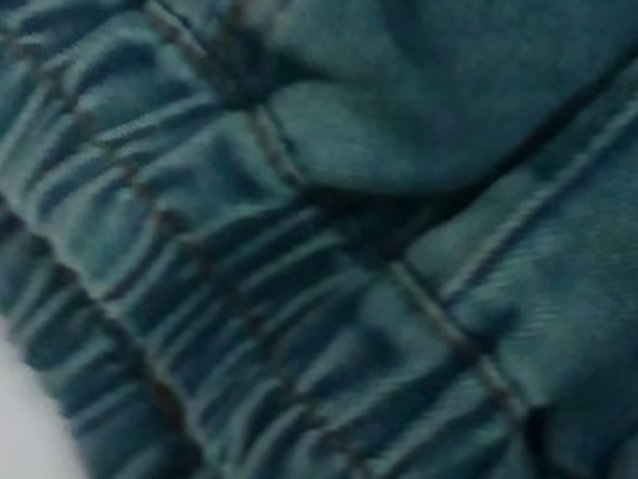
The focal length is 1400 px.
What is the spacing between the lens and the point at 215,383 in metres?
0.25

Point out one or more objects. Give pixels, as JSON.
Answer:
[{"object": "puckered elastic band", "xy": [233, 383]}]

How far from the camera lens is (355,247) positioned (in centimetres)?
25.5

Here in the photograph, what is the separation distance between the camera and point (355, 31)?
257 mm

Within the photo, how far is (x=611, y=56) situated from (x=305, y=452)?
0.09 m

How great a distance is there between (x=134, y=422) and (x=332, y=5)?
0.09 metres

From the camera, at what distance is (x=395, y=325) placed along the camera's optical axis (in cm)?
24.9

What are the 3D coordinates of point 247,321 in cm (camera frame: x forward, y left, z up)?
(25.2, 1.3, -1.5)

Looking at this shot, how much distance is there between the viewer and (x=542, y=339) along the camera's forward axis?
9.84 inches

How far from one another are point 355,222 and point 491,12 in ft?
0.15

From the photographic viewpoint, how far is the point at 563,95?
255 mm

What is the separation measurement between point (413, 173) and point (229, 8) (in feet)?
0.15

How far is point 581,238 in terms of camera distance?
250mm

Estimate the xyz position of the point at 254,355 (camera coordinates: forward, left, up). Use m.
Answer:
(0.251, 0.012, -0.021)

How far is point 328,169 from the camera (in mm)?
253
